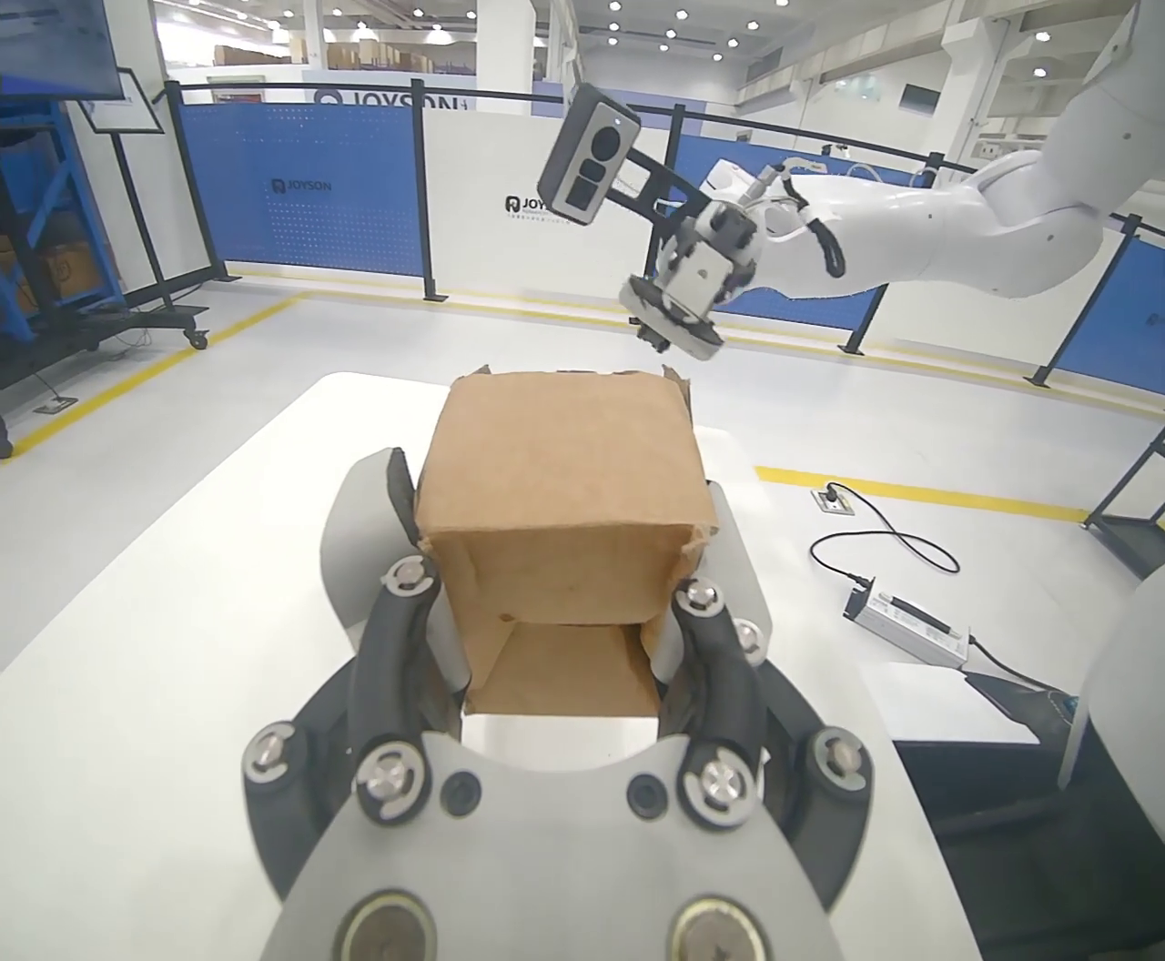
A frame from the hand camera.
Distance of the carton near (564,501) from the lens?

9.5cm.

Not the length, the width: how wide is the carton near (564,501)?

6.1cm.

